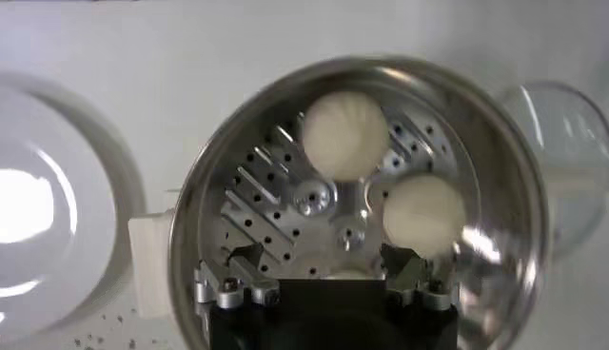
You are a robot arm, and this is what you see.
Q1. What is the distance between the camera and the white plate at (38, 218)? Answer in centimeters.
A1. roughly 39.3 cm

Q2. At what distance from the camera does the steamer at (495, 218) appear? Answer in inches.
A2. roughly 12.0 in

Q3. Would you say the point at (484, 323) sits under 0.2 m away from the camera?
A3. no

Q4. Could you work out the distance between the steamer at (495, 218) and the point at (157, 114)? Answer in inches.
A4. roughly 16.1 in

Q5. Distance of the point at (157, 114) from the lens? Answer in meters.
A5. roughly 0.398 m

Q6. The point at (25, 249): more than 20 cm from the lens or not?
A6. yes

